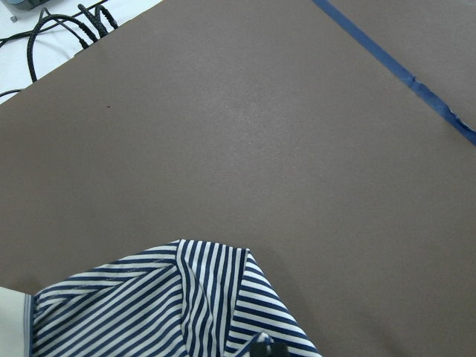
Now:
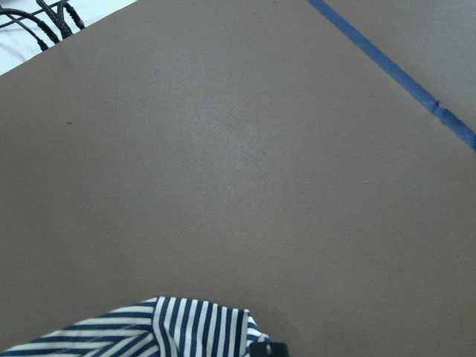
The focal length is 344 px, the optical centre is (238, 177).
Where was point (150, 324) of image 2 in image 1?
[174, 259]
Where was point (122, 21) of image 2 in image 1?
[148, 20]
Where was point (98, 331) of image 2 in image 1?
[136, 264]
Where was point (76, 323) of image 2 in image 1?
[119, 259]
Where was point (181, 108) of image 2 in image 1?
[196, 92]
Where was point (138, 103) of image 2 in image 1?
[162, 89]
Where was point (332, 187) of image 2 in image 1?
[319, 152]
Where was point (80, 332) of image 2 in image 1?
[122, 265]
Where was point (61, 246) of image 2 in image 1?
[105, 202]
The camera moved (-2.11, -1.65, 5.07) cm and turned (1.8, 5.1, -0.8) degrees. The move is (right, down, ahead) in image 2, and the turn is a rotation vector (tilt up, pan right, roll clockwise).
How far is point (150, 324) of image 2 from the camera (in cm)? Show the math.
Same point in image 1: (174, 259)
Lens distortion: small
Without the rotation = (174, 259) rotated by (-1.8, -5.1, 0.8) degrees = (140, 271)
Parallax in y = 271 - 324 = -53 px
Pixels from centre = 271 - 177 = 94 px
Depth = (focal length * move down - pixels from centre * move ahead) / parallax = (344 * (-1.65) - 94 * 5.07) / (-53) = (-567.6 - 476.58) / (-53) = -1044.18 / (-53) = 19.7 cm
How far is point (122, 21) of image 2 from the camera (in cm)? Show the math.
Same point in image 1: (148, 20)
Lens distortion: small
Without the rotation = (148, 20) rotated by (-1.8, -5.1, 0.8) degrees = (118, 27)
Parallax in y = 27 - 21 = 6 px, too small to triangulate
Depth by eye ≈ 29.2 cm
